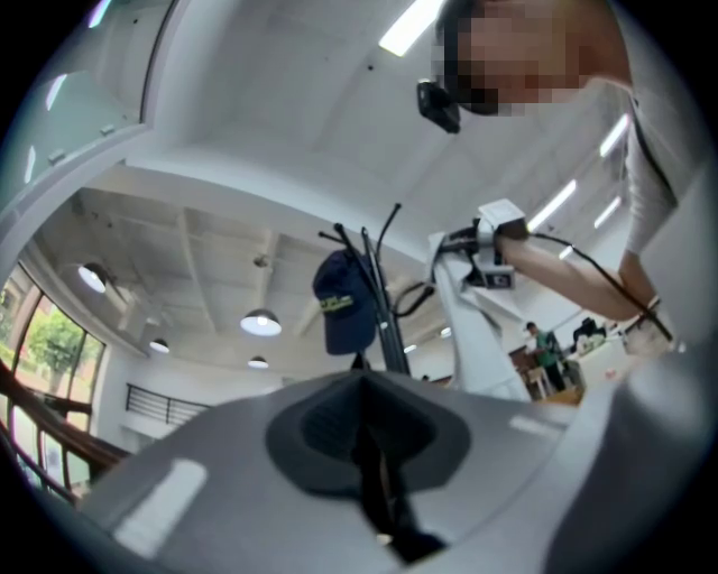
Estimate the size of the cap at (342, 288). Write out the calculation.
Actual size ≈ 22.5 cm
Endpoints: (335, 253), (356, 352)
Size in the image = √((356 − 335)² + (352 − 253)²) = 101 px
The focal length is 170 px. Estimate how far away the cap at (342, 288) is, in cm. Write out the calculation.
Depth = focal length × actual size ÷ size in the image = 170 × 22.5 ÷ 101 = 37.9 cm
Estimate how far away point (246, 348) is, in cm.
438.5
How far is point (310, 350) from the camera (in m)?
5.584
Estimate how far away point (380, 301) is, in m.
0.398
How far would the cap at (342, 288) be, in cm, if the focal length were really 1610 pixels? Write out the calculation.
Depth = focal length × actual size ÷ size in the image = 1610 × 22.5 ÷ 101 = 358.7 cm
